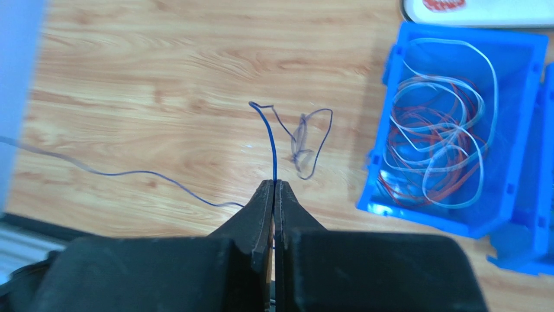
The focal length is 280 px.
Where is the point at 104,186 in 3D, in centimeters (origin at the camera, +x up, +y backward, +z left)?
(-6.1, -54.2, 33.0)

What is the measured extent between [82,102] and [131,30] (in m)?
0.178

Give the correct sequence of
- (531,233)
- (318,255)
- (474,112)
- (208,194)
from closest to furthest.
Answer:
(318,255), (531,233), (474,112), (208,194)

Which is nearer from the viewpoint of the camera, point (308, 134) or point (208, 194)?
point (308, 134)

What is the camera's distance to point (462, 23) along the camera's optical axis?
42.1cm

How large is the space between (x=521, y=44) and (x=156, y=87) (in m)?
0.549

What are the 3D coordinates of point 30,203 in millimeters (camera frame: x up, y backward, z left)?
(-101, -578, 508)

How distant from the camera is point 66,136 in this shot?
57.3 cm

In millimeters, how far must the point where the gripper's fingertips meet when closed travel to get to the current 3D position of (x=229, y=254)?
111

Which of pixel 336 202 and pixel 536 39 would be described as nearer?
pixel 536 39

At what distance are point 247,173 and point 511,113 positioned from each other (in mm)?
366

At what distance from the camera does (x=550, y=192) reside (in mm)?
289

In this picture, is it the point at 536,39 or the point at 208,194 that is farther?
the point at 208,194

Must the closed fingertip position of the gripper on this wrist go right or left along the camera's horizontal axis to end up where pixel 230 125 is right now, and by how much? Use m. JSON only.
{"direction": "left", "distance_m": 0.075}

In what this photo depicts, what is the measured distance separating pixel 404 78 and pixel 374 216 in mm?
213

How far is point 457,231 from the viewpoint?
1.161ft

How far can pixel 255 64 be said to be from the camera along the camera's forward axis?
0.494 m

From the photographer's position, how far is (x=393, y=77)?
0.334 metres

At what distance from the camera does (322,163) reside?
0.454 meters

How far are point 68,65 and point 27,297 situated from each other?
0.446 meters

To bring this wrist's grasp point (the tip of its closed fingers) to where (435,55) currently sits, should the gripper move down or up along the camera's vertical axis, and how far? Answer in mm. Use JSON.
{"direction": "up", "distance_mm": 147}

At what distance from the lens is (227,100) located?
0.500 meters

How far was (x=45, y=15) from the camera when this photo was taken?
614mm

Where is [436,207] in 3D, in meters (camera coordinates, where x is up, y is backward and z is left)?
(-0.077, -0.406, -0.239)

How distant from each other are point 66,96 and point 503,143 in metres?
0.756

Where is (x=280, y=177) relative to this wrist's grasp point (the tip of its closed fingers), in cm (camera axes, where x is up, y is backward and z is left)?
(-2.0, -31.8, -1.2)

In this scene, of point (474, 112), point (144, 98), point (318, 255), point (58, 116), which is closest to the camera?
point (318, 255)
